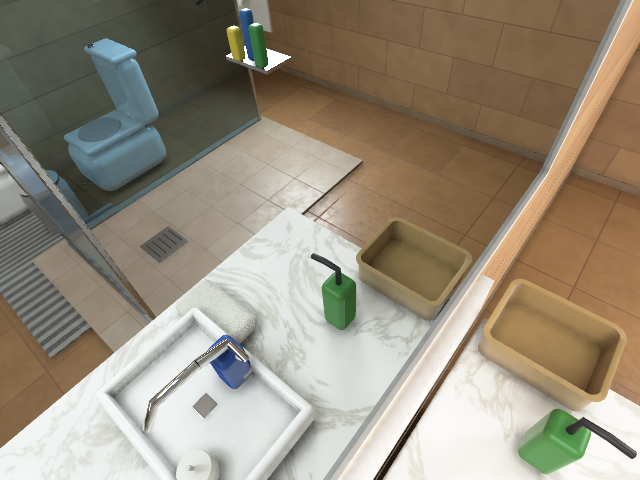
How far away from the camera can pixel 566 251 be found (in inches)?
96.22

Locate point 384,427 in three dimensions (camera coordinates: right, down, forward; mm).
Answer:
(157, 458, 944)

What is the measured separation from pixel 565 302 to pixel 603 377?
0.237 m

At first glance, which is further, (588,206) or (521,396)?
(588,206)

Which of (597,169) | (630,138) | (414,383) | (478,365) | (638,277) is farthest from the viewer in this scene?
(597,169)

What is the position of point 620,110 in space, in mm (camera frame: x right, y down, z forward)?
(1926, -830, 2479)

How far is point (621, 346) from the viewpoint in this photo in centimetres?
112.0

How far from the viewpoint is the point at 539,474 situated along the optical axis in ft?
3.379

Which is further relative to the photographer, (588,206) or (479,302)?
(588,206)

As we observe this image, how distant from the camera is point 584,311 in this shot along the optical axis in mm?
1199

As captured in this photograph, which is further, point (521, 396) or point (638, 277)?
point (638, 277)

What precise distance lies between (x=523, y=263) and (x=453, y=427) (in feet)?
5.277

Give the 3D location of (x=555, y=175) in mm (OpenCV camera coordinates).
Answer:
(1096, -300, 1800)

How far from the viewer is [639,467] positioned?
102.6 cm

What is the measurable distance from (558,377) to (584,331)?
262 millimetres

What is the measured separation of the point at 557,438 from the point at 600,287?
1.763m

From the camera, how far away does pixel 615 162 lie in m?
2.686

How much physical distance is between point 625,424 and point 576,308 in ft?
1.098

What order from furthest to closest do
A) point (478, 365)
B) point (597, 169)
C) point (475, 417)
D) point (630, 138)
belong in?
point (597, 169) > point (630, 138) > point (478, 365) > point (475, 417)

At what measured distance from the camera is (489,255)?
37.54 inches

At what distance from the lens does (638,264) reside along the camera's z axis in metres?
2.348

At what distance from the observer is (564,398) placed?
1109 mm

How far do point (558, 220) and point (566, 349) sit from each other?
5.512 ft
